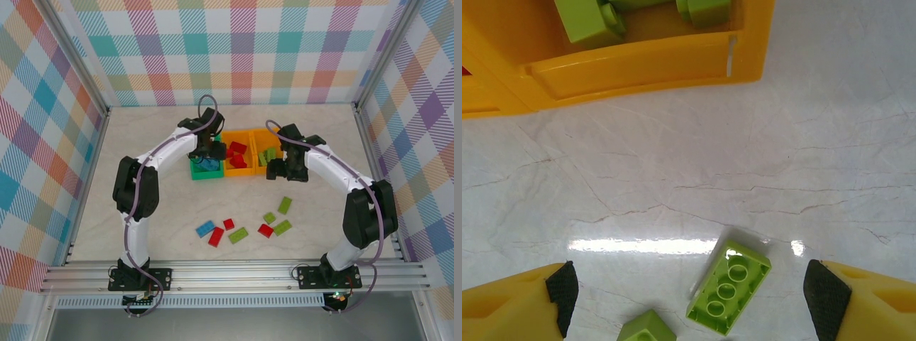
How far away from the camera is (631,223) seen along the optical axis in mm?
195

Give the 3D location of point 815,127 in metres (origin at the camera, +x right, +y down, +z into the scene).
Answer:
(0.077, -0.026, 0.164)

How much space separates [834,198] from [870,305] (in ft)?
0.41

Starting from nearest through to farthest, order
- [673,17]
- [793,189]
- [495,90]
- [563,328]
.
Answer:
[563,328]
[495,90]
[673,17]
[793,189]

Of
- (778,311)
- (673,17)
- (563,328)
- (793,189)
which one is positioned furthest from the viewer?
(778,311)

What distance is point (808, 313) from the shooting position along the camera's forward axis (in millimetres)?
196

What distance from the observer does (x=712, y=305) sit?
19.3 cm

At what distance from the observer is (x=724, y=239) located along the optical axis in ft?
0.62

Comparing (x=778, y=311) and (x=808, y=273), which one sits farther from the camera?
(x=778, y=311)

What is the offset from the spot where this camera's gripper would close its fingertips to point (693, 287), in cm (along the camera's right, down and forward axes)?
(0.4, 4.9, 10.9)

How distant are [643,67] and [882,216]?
0.550ft

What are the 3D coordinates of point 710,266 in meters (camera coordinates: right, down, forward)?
(0.017, 0.066, 0.194)

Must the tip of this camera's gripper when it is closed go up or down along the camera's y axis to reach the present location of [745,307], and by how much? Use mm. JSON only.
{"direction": "down", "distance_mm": 64}

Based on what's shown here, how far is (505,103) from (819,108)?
0.17 metres

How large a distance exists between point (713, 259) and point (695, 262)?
13 millimetres

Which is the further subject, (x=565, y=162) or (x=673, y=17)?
(x=565, y=162)

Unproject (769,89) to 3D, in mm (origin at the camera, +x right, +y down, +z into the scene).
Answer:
(49, -48, 162)

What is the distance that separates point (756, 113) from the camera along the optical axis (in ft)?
0.55

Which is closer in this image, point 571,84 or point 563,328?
point 563,328

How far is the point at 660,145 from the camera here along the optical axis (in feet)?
0.58

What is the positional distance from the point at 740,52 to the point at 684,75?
28 mm

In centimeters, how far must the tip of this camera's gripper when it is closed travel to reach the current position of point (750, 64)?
9.3

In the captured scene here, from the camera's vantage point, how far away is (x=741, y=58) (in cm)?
12.2

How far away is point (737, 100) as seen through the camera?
0.17 metres

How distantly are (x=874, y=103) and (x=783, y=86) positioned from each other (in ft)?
0.17

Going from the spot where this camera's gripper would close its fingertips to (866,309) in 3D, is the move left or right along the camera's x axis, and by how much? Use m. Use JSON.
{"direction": "right", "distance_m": 0.039}

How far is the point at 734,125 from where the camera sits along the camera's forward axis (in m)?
0.17
